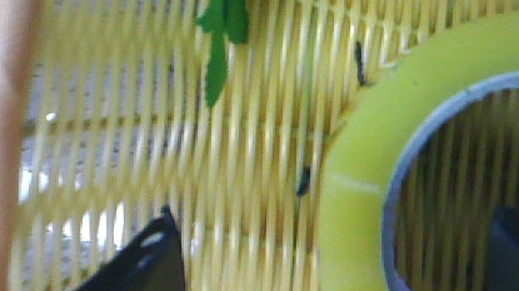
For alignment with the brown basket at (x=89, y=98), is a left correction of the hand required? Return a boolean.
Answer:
true
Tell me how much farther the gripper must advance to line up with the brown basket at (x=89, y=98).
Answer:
5.6 cm in the pointing direction.
